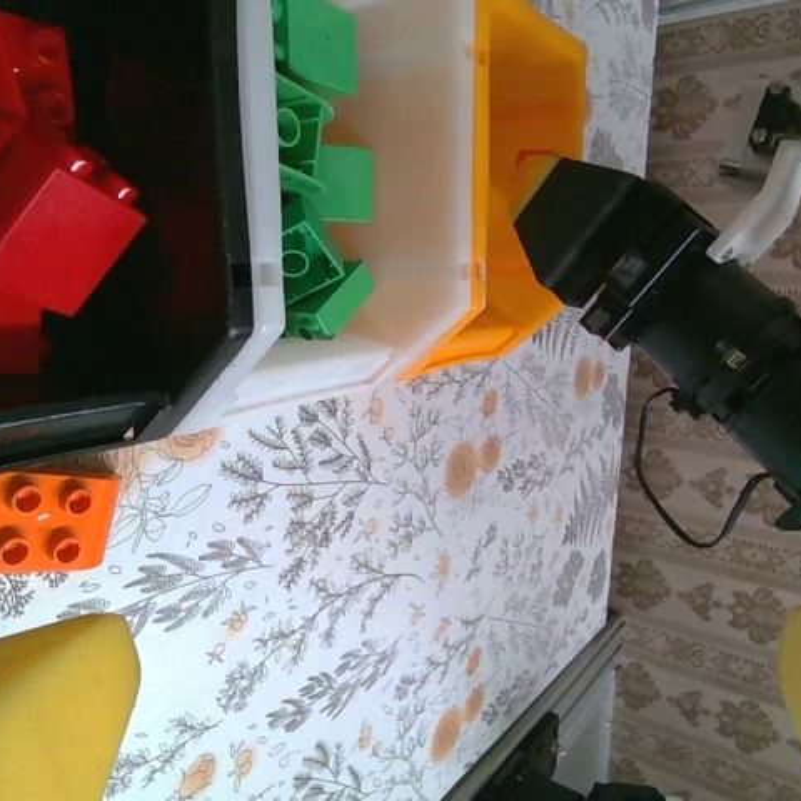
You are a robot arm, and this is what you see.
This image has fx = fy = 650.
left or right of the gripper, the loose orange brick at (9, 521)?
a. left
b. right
a
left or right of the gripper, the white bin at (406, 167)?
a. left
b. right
a
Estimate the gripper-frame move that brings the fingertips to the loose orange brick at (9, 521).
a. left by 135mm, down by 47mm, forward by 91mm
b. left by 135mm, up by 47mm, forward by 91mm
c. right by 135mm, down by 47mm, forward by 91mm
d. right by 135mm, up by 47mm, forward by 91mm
a
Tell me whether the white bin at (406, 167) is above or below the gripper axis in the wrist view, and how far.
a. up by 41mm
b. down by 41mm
a
